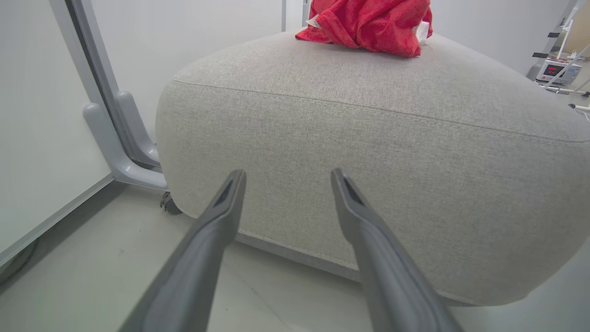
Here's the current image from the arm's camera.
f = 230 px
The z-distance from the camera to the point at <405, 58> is 0.284 m.
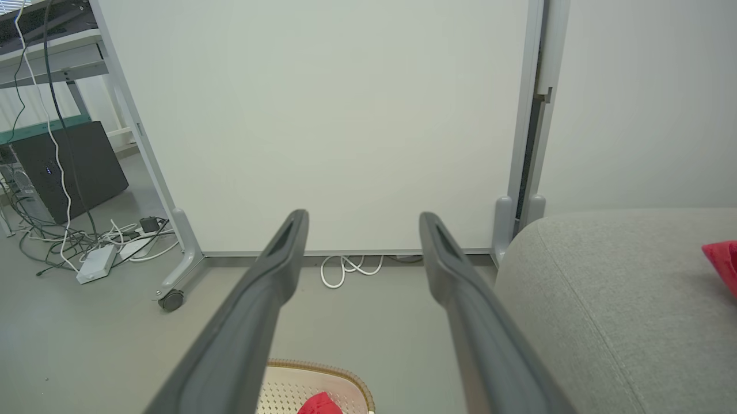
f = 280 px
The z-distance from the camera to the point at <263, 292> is 0.071 m.
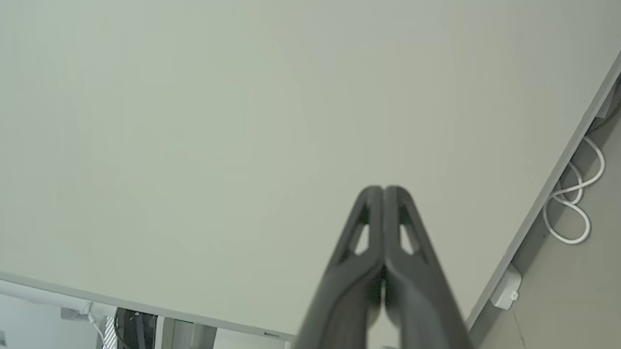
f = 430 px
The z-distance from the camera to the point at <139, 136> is 0.789 m.
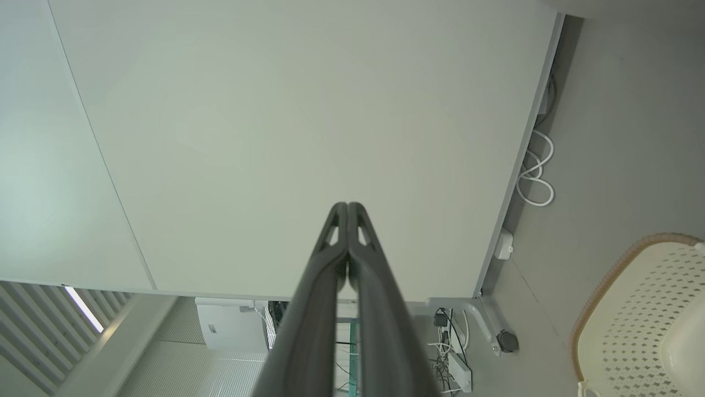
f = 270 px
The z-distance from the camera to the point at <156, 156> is 0.731 m.
